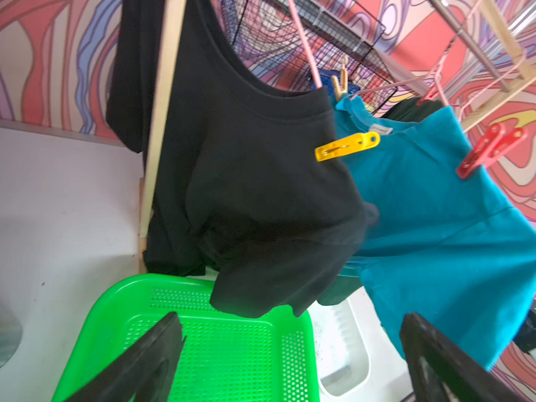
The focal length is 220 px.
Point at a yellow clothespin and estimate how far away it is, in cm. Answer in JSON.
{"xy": [347, 145], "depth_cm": 18.7}
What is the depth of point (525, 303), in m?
0.170
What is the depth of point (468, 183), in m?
0.216
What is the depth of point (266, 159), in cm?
24.1
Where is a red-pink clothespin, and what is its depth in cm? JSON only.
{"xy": [488, 150], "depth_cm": 19.2}
